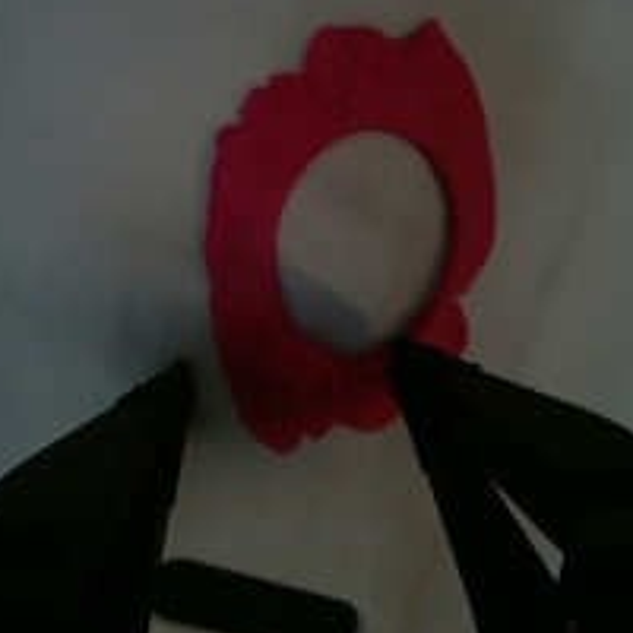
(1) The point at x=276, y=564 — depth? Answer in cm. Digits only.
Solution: 16.8
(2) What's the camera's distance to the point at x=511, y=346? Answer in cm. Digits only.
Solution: 16.4
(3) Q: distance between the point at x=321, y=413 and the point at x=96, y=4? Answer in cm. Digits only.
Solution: 10.5
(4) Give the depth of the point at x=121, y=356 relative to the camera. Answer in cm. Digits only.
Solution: 14.0
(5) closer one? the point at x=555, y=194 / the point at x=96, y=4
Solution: point at x=96, y=4
